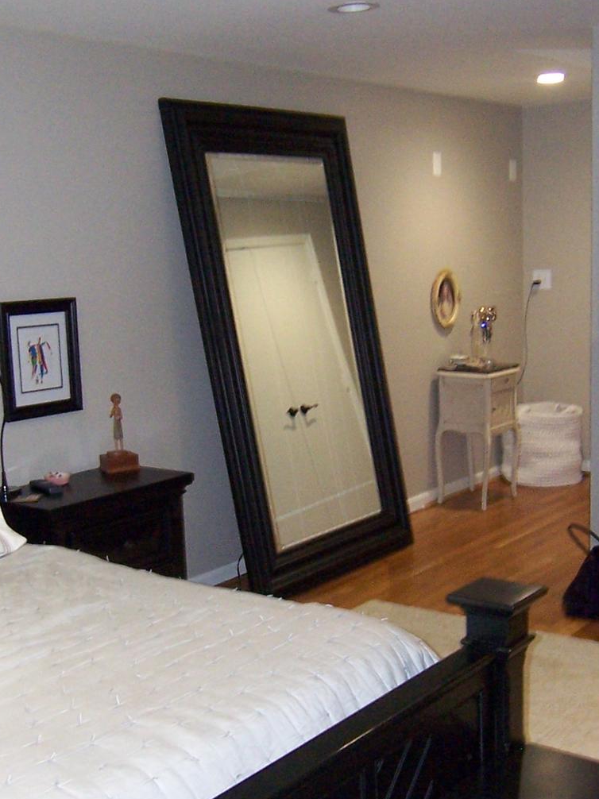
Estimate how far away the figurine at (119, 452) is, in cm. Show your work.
Opposite edges: (110, 395), (125, 474)
Physical span: about 33.5 cm
Apparent span = sqrt((125 - 110)^2 + (474 - 395)^2) = 80 px
Focal length: about 1080 px
Distance = focal length * physical span / apparent span = 1080 * 33.5 / 80 = 452.2 cm
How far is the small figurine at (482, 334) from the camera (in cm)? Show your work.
Opposite edges: (485, 305), (479, 368)
Physical span: about 38.0 cm
Apparent span = sqrt((485 - 479)^2 + (368 - 305)^2) = 63 px
Distance = focal length * physical span / apparent span = 1080 * 38.0 / 63 = 651.4 cm
